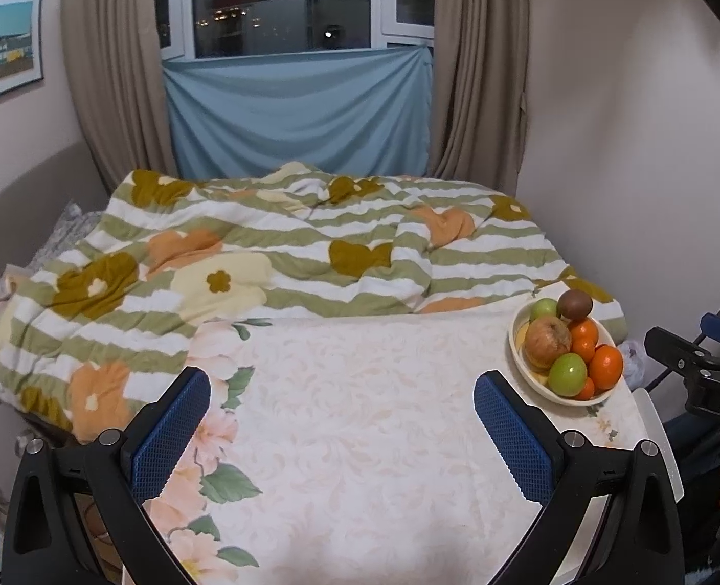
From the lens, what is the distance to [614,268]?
796mm

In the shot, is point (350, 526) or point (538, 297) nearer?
point (350, 526)

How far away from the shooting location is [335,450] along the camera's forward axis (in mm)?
316

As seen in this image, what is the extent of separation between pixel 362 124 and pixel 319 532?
61.10 inches

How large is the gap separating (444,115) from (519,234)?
69.0 cm

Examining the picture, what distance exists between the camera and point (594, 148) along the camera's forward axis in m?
0.785

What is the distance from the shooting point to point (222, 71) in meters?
1.101

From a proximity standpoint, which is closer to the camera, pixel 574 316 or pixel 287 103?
pixel 574 316

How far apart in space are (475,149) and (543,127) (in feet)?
1.284

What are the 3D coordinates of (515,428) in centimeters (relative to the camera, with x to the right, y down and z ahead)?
(4.7, 4.1, 8.0)

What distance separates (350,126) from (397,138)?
247 mm

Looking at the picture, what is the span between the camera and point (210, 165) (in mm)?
1402

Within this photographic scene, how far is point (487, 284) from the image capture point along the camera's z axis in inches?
30.93

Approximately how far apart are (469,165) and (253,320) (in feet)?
4.509

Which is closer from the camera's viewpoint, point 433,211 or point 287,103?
point 433,211

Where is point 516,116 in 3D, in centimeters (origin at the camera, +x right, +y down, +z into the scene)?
(72.8, -79.1, 115.2)

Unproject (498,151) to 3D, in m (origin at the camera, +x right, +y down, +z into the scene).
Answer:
(0.696, -0.689, 1.348)

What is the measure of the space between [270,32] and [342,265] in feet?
3.890

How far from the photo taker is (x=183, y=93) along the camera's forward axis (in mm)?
1125

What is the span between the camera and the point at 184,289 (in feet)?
2.368

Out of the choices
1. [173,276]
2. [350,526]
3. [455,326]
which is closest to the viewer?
[350,526]

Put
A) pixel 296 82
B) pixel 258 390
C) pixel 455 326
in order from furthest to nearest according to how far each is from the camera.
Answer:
pixel 296 82
pixel 455 326
pixel 258 390

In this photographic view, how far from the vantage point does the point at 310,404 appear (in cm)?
35.7
